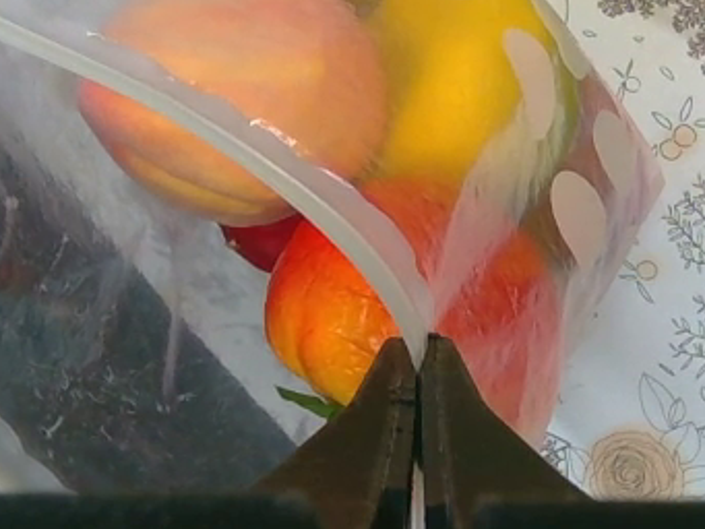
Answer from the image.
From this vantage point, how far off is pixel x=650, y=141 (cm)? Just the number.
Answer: 33.4
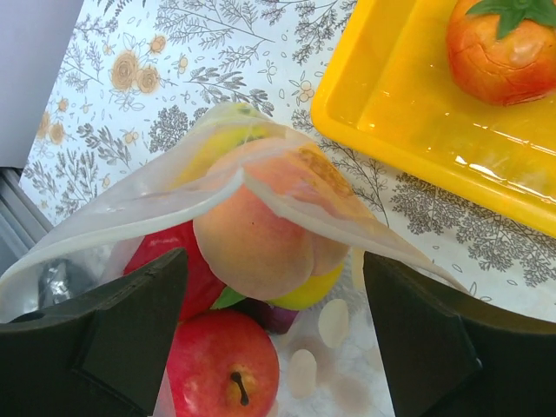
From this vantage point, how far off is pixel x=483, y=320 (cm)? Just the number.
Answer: 7.3
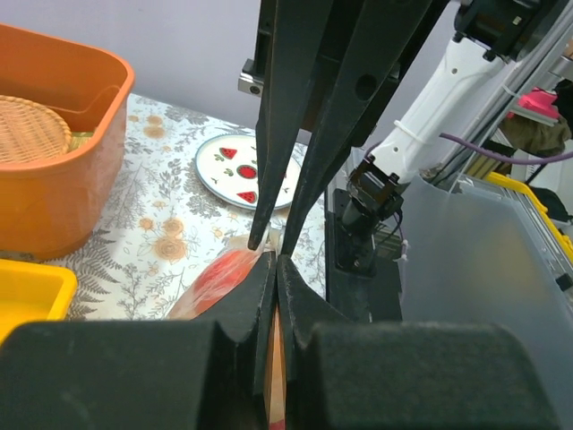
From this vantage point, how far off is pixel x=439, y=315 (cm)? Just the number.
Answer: 55.6
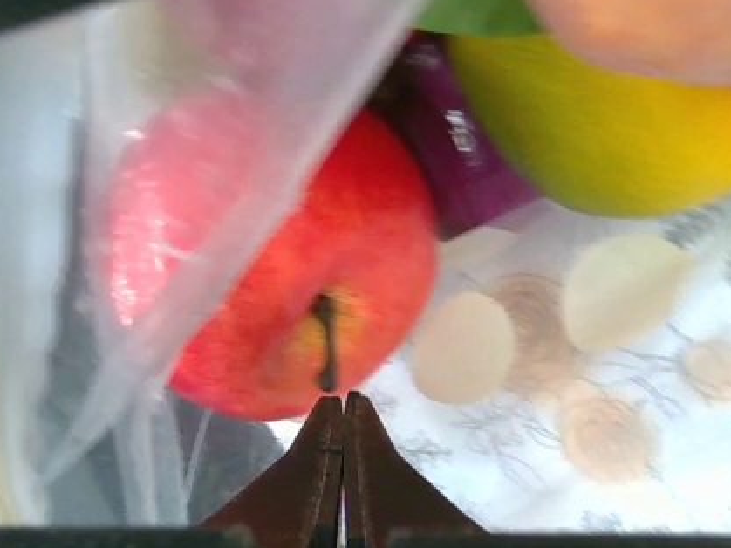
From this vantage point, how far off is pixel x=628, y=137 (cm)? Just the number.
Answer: 11.6
